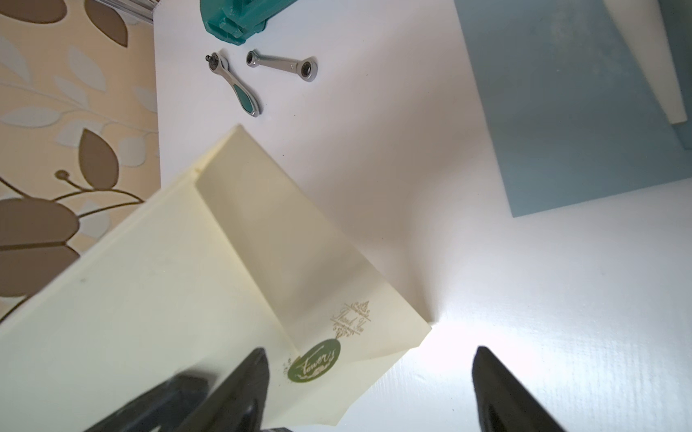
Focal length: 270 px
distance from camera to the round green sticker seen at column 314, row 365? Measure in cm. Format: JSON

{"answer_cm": 16.2}

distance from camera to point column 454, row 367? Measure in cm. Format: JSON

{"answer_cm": 22.6}

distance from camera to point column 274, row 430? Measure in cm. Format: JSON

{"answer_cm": 37.8}

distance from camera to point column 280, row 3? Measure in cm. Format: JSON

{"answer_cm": 31.8}

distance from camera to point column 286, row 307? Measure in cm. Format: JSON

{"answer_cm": 12.3}

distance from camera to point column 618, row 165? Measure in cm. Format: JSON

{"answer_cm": 15.8}

